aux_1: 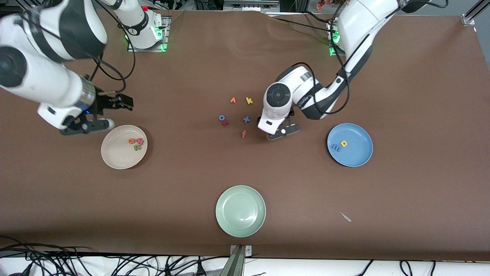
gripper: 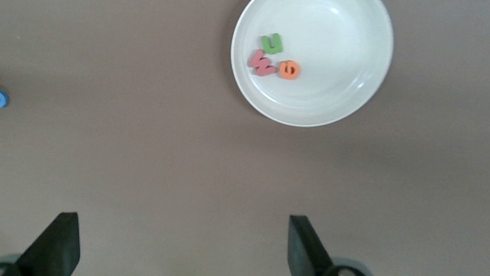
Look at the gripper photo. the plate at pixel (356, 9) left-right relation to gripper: right
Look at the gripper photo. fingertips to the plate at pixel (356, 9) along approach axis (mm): 289
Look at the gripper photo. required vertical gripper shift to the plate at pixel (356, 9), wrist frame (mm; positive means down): -129
